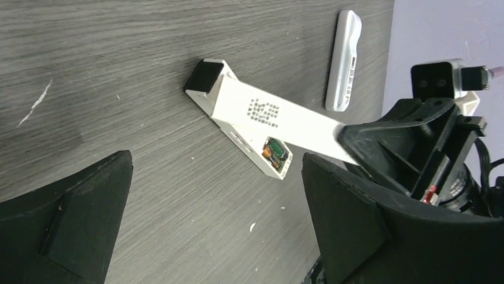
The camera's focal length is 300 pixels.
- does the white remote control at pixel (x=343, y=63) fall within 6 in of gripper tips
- No.
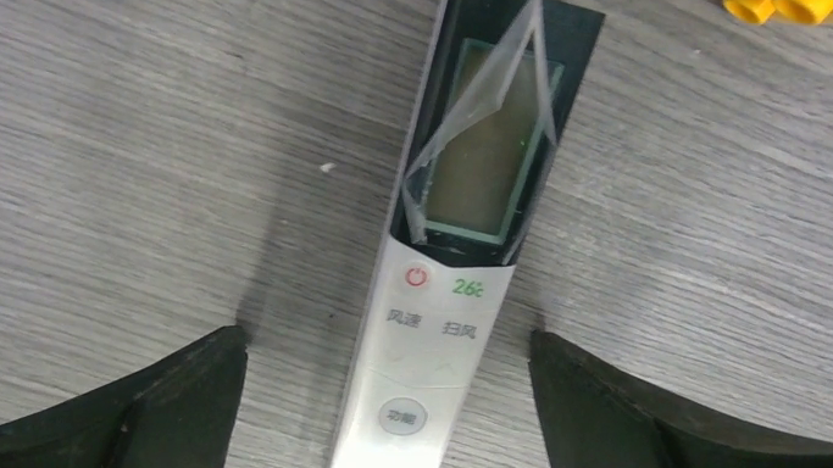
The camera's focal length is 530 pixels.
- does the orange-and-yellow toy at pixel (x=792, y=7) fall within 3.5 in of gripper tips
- No.
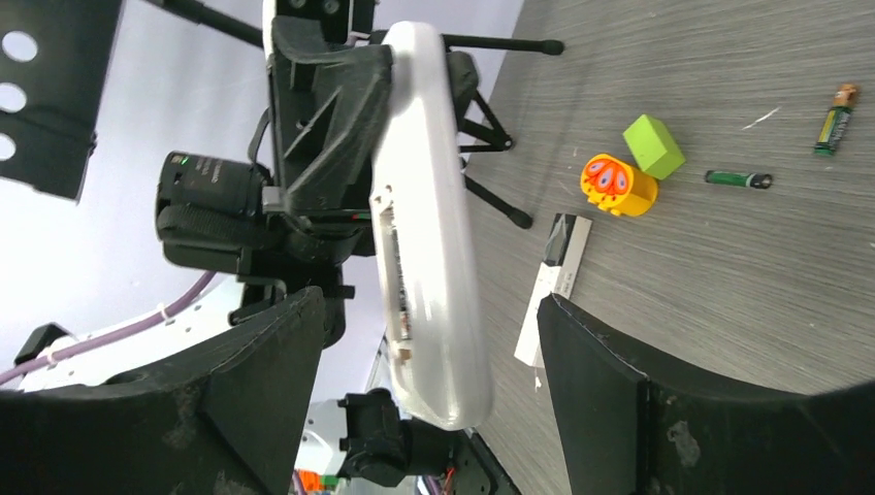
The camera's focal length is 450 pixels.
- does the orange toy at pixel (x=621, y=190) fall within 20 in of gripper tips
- Yes.
